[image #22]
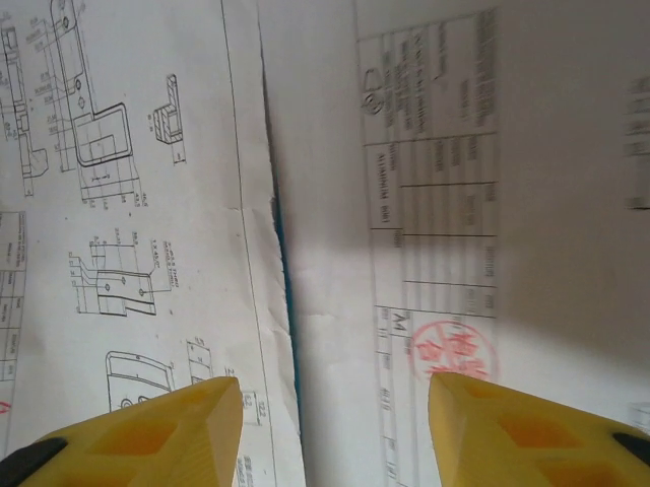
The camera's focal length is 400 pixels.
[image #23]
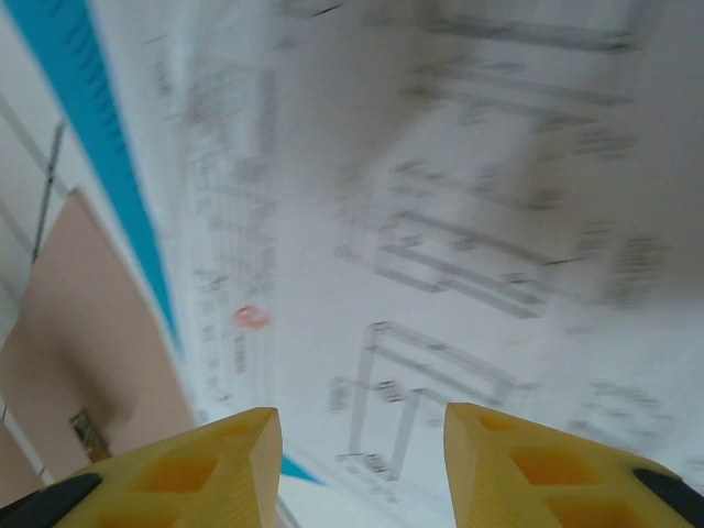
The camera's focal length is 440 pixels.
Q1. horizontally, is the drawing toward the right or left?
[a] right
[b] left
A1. a

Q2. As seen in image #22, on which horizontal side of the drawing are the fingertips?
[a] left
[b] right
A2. b

